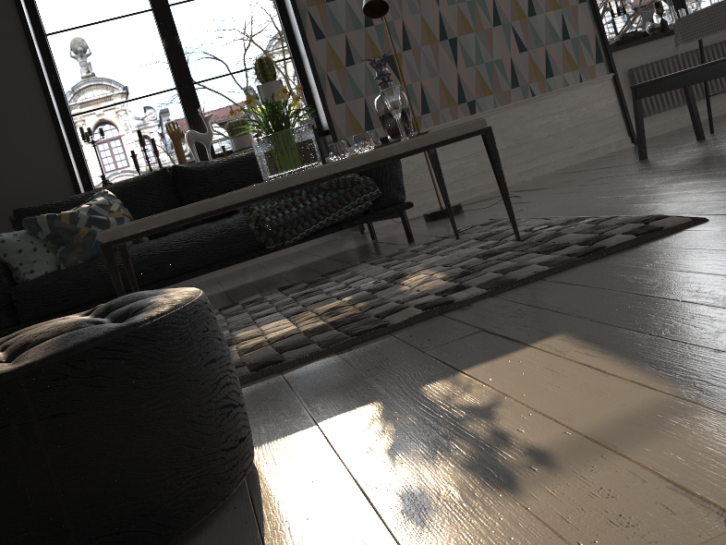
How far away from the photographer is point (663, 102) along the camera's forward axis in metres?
6.64

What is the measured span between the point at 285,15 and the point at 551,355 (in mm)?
4878

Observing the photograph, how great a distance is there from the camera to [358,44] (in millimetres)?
5866

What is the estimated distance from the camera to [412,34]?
19.5ft

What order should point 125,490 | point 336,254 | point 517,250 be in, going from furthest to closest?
point 336,254
point 517,250
point 125,490

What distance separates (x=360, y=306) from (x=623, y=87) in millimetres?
4795

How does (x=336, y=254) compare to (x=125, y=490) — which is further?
(x=336, y=254)

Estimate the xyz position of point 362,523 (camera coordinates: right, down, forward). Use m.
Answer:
(0.00, 0.34, 1.14)

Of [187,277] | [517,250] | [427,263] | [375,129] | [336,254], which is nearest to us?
[517,250]

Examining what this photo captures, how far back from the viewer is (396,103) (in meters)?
3.25

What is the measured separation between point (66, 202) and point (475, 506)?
12.8 ft

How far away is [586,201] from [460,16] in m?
2.75

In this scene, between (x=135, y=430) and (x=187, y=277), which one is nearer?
(x=135, y=430)

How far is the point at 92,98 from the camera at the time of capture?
3467 cm

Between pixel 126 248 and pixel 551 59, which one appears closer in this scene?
pixel 126 248

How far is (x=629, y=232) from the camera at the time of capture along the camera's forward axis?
2.52 metres

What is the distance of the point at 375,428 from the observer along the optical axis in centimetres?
151

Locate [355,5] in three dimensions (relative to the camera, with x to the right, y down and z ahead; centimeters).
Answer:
(-6, -196, 584)

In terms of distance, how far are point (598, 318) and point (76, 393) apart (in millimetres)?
1103

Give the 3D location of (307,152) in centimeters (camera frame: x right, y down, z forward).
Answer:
(-22, -46, 314)

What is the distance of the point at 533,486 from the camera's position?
1.09 m

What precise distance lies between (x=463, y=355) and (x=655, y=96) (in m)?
5.56

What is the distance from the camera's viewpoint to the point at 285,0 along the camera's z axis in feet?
19.1
